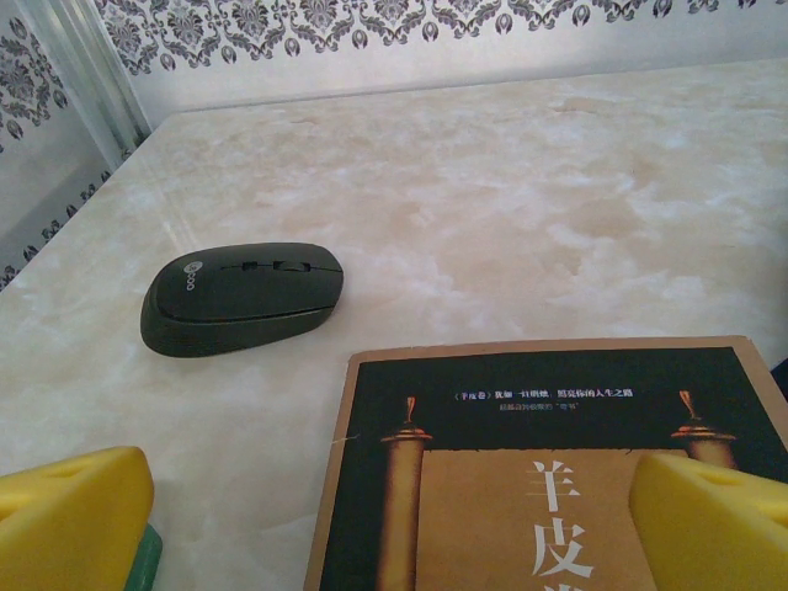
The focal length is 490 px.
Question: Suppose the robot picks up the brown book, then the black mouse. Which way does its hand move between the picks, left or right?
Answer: left

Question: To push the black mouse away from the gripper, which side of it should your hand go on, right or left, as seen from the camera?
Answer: right

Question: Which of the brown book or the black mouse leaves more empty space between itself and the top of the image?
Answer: the brown book

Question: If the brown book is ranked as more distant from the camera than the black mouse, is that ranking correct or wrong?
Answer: wrong

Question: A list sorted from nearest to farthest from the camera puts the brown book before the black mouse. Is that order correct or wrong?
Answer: correct

